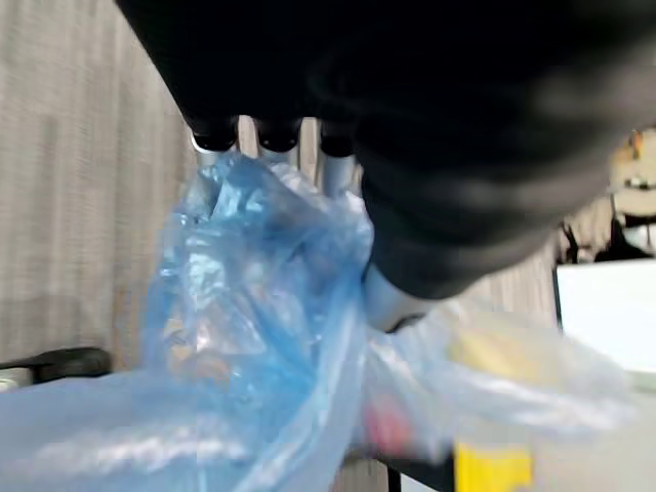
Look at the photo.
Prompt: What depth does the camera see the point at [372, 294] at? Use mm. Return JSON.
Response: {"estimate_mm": 98}

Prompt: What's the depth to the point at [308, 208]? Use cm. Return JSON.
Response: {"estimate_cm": 12.6}

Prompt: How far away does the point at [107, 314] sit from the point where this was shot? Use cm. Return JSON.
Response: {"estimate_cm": 52.8}

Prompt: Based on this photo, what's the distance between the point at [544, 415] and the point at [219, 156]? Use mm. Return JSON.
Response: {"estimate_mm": 162}

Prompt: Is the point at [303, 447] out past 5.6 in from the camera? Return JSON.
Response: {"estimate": false}

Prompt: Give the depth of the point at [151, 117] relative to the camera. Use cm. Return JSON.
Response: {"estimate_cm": 58.8}

